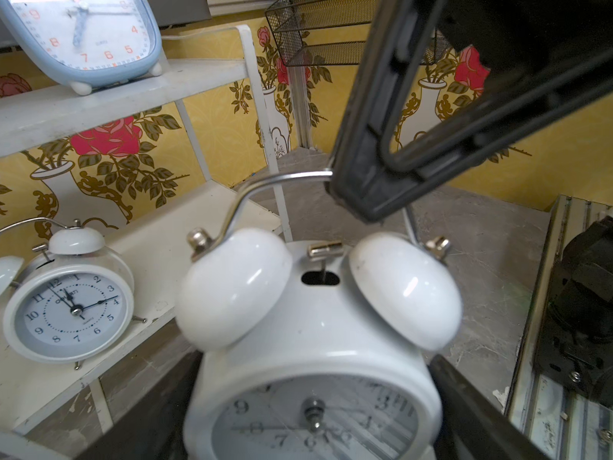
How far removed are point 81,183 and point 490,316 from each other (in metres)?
0.778

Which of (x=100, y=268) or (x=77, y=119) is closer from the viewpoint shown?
(x=77, y=119)

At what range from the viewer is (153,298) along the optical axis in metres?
0.267

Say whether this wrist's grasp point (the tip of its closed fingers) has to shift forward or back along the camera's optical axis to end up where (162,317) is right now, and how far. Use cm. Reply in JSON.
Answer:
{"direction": "forward", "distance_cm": 15.3}

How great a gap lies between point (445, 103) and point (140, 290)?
2.278 ft

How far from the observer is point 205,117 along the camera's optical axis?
2.234ft

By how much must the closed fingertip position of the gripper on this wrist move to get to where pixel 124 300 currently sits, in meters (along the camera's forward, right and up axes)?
(0.124, -0.155, -0.008)

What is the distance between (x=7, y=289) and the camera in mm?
180

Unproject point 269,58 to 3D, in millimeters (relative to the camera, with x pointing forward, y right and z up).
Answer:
(764, -110, 485)

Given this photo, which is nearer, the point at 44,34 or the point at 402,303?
the point at 402,303

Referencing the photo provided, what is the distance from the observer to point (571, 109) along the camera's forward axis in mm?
60

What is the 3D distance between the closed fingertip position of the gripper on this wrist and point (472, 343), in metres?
0.351

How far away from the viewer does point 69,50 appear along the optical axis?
18.2 cm

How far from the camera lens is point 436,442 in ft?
0.272

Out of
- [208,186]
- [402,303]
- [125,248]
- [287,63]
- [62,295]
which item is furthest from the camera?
[287,63]

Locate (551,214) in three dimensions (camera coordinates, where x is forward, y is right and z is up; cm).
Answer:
(51.6, 49.8, 3.1)

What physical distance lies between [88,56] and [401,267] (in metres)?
0.258

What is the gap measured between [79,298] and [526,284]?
56.3cm

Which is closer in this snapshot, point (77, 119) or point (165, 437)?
point (165, 437)

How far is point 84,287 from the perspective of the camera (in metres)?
0.206

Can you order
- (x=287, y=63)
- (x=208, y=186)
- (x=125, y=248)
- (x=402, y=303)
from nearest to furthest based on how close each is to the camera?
(x=402, y=303)
(x=125, y=248)
(x=208, y=186)
(x=287, y=63)

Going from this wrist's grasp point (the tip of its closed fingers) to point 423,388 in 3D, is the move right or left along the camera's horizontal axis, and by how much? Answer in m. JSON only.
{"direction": "right", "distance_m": 0.028}

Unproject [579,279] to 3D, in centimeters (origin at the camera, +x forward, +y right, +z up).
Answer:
(29.3, 31.3, -5.3)

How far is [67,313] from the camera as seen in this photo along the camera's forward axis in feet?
0.665

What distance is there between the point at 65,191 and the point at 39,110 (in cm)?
45.3

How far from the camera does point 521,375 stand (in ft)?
1.021

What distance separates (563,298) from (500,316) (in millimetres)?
74
